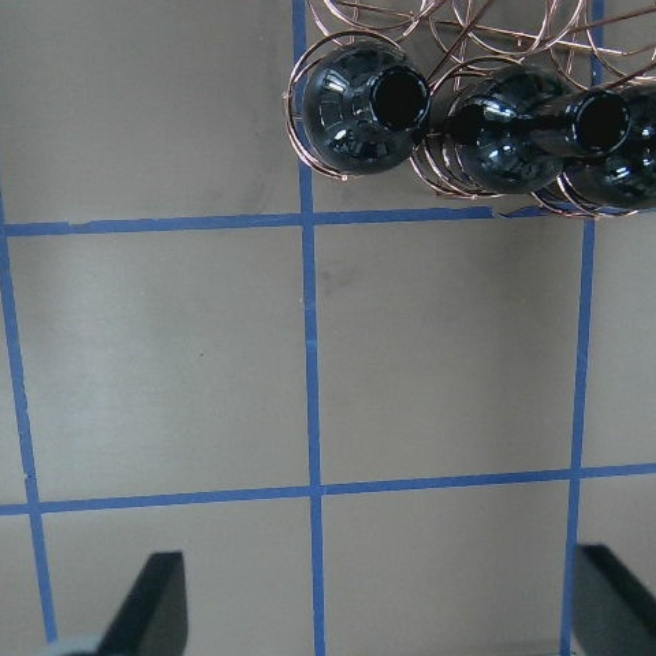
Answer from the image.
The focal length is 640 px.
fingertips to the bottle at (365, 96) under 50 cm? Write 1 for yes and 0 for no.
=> 1
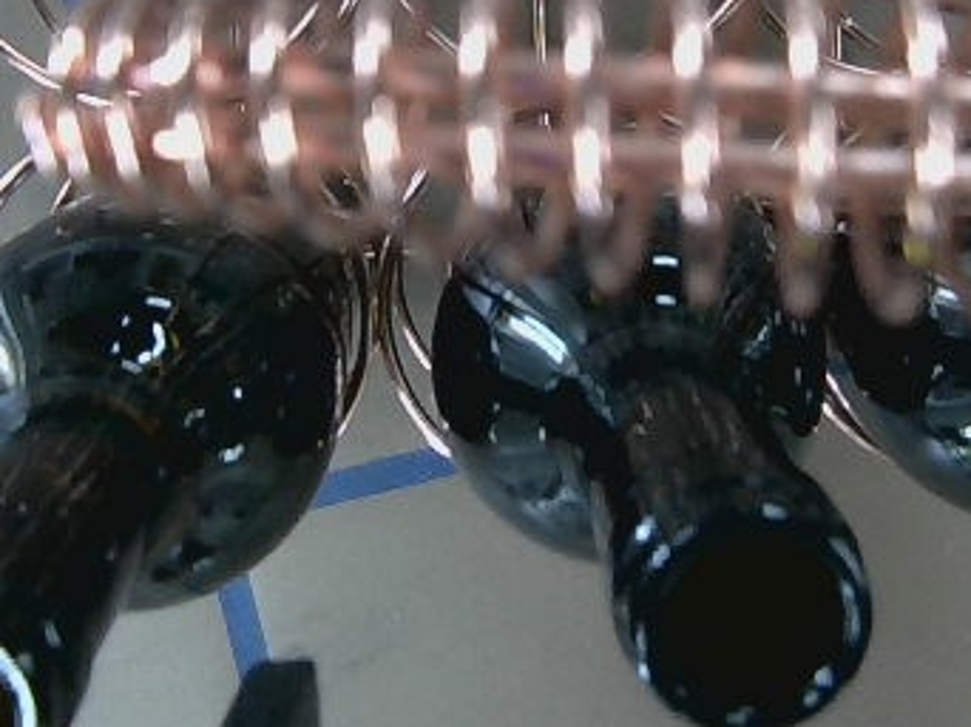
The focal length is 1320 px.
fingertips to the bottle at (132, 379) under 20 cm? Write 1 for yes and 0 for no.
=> 1
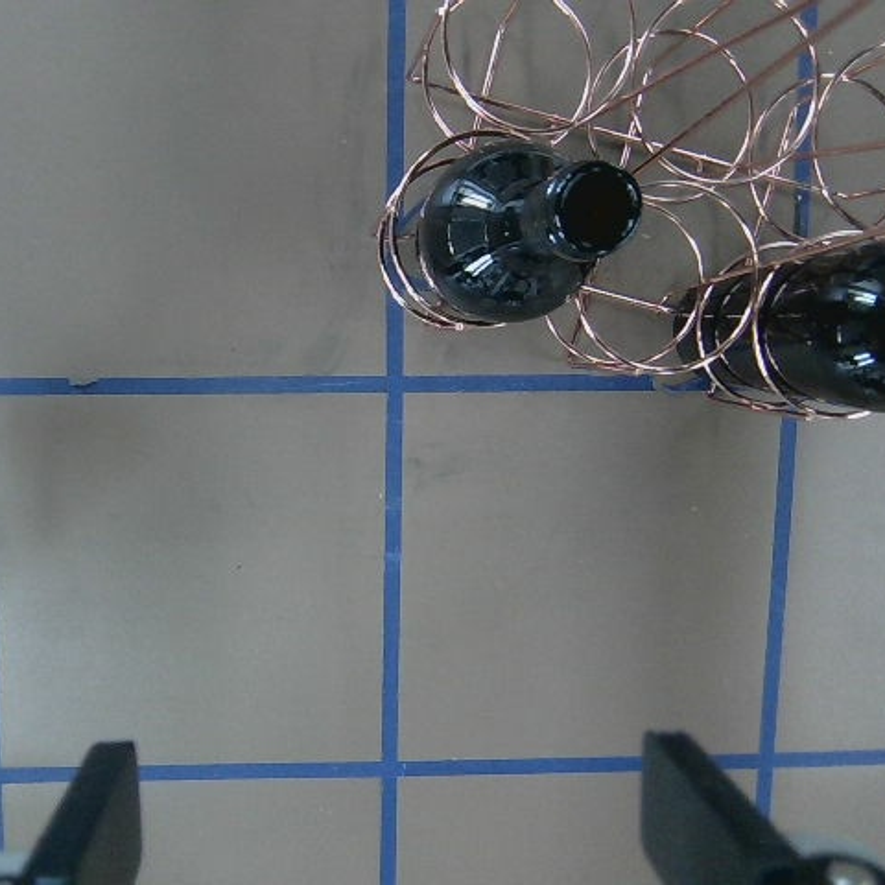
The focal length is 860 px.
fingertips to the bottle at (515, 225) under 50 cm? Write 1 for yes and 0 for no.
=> 1
